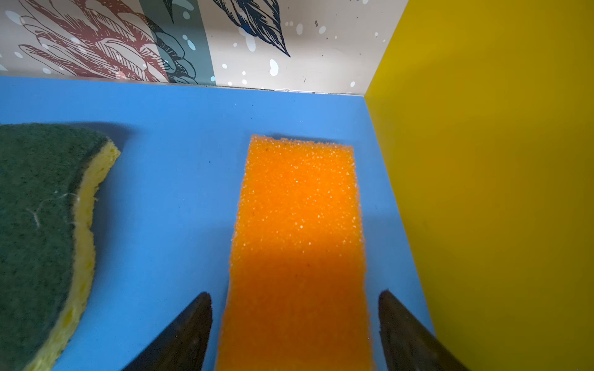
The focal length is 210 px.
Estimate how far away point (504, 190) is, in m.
0.078
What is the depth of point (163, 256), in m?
0.113
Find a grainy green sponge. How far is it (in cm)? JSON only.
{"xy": [56, 160], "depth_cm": 10.6}
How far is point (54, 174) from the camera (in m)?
0.102
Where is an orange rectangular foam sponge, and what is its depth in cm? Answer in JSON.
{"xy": [295, 317], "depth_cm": 8.9}
